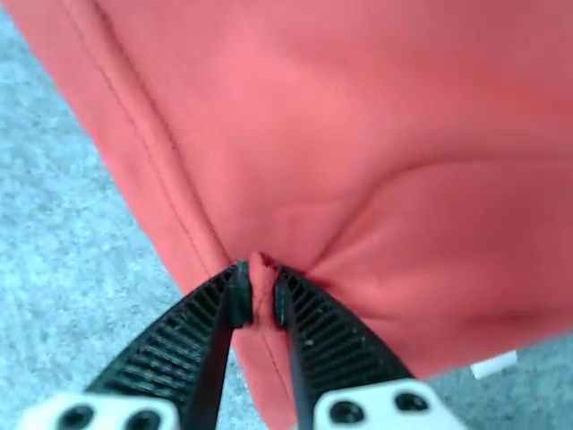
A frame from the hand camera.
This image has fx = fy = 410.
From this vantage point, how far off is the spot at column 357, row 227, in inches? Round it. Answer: 5 in.
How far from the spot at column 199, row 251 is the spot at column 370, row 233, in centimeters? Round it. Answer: 5 cm.
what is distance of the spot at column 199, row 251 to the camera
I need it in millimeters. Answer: 120 mm.
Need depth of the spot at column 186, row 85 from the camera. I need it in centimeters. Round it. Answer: 11 cm.
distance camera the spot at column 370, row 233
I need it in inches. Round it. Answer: 5 in.
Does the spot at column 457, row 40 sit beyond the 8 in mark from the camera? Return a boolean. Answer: False
